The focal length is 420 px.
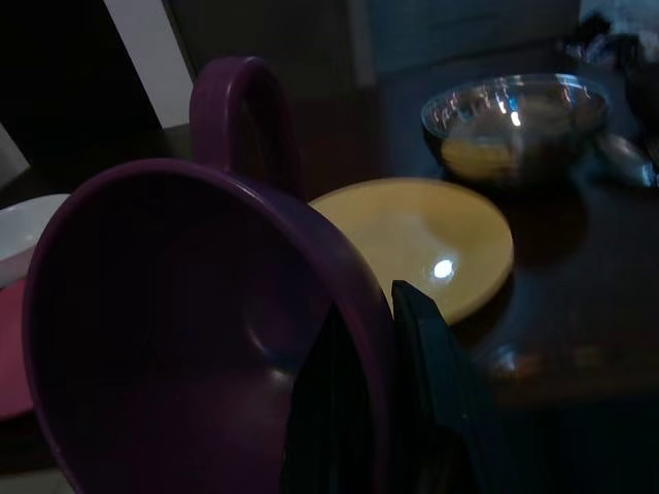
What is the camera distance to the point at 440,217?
0.37 m

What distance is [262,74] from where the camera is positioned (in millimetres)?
93

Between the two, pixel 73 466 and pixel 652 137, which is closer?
pixel 73 466

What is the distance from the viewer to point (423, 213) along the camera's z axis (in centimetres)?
38.1

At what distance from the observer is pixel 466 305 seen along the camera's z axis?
266 mm

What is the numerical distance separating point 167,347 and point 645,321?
275mm

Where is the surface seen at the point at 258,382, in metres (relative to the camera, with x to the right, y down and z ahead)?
(-0.023, 0.046, 0.134)

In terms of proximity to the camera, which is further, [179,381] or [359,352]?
[179,381]

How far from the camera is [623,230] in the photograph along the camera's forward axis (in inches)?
12.59

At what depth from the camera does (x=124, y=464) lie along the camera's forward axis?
0.10 metres

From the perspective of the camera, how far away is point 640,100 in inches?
15.30

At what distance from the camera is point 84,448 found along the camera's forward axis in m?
0.09

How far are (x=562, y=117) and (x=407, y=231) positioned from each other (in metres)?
0.20

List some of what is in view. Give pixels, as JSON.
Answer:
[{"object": "handle", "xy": [242, 114]}]

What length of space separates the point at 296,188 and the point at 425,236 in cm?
25.8

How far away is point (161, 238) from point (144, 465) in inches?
2.22

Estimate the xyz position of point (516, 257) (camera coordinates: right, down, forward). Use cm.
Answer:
(14.4, 1.5, 32.0)
